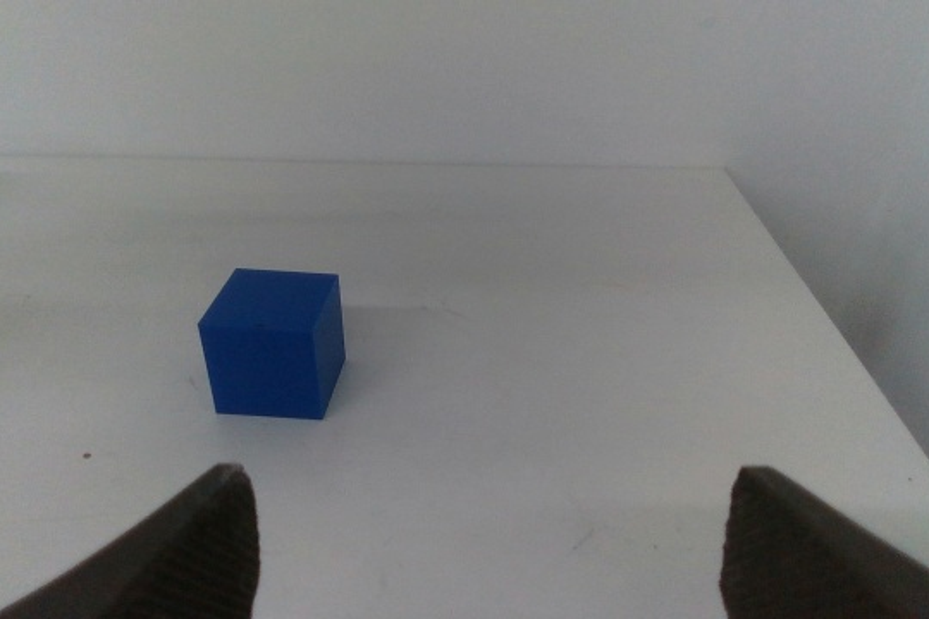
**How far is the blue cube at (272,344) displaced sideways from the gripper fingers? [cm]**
For the blue cube at (272,344): 8.5 cm left.

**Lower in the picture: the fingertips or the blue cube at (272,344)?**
In the picture, the fingertips appear lower than the blue cube at (272,344).

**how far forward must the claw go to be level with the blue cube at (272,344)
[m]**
I'd say 0.211 m.

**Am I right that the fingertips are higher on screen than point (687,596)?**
Yes.

